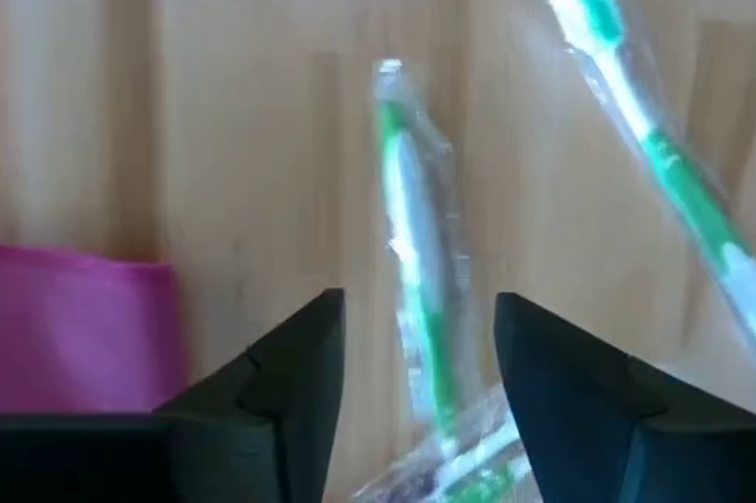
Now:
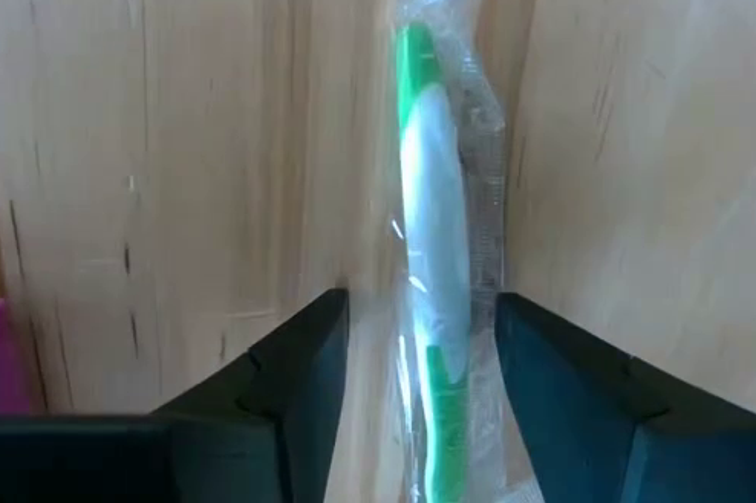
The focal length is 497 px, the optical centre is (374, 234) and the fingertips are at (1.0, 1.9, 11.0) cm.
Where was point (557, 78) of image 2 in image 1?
[480, 124]
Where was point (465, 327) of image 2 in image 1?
[442, 283]
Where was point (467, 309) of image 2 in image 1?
[442, 273]
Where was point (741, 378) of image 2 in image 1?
[640, 320]
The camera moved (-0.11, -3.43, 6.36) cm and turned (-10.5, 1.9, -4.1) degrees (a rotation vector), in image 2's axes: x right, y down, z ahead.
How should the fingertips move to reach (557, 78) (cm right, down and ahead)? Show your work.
Match in image 1: (480, 124)
Lens distortion: small
Corrected for the turn = (480, 124) rotated by (10.5, -1.9, 4.1) degrees = (480, 32)
Disparity in x = 480 - 557 = -77 px
Pixels from centre = 480 - 374 = 106 px
Depth = (focal length * move right - pixels from centre * move ahead) / disparity = (497 * (-0.11) - 106 * 6.36) / (-77) = (-54.67 - 674.16) / (-77) = -728.83 / (-77) = 9.5 cm
Right of the camera = (x - centre x) * depth / focal length = (557 - 374) * 9.5 / 497 = 3.5 cm
Down from the camera = (y - centre y) * depth / focal length = (78 - 234) * 9.5 / 497 = -3.0 cm
From the fingertips = (right, down, depth) - fingertips = (3.5, -3.0, 9.5) - (1.0, 1.9, 11.0) = (2.5, -4.9, -1.5) cm
If I closed now, would that point be between the fingertips? no
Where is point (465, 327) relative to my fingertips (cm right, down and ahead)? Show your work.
Match in image 1: (442, 283)
Lens distortion: small
Corrected for the turn = (442, 283) rotated by (10.5, -1.9, 4.1) degrees = (425, 196)
Disparity in y = 196 - 327 = -131 px
Pixels from centre = 196 - 234 = -38 px
Depth = (focal length * move down - pixels from centre * move ahead) / disparity = (497 * (-3.43) - (-38) * 6.36) / (-131) = (-1704.71 - (-241.68)) / (-131) = -1463.03 / (-131) = 11.2 cm
Right of the camera = (x - centre x) * depth / focal length = (465 - 374) * 11.2 / 497 = 2.1 cm
Down from the camera = (y - centre y) * depth / focal length = (327 - 234) * 11.2 / 497 = 2.1 cm
From the fingertips = (right, down, depth) - fingertips = (2.1, 2.1, 11.2) - (1.0, 1.9, 11.0) = (1.1, 0.2, 0.2) cm
If I closed now, would that point be between the fingertips? yes
